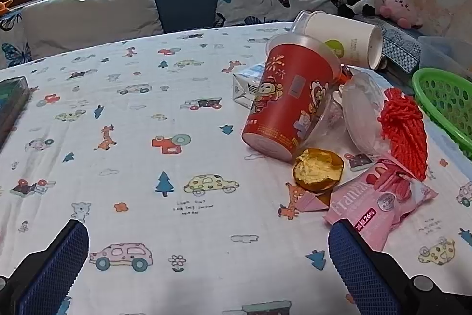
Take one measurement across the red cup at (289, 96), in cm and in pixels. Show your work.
Physical size ≈ 6.8 cm
Opposite edges: (260, 82), (320, 111)
Size in the image = √((320 - 260)² + (111 - 82)²) = 67 px
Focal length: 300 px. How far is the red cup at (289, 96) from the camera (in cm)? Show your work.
Depth = focal length · physical size / size in the image = 300 · 6.8 / 67 = 30.4 cm
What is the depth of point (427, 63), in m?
0.79
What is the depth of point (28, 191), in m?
0.29
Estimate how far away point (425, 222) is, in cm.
22.5
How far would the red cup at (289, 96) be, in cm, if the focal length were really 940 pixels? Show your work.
Depth = focal length · physical size / size in the image = 940 · 6.8 / 67 = 95.4 cm
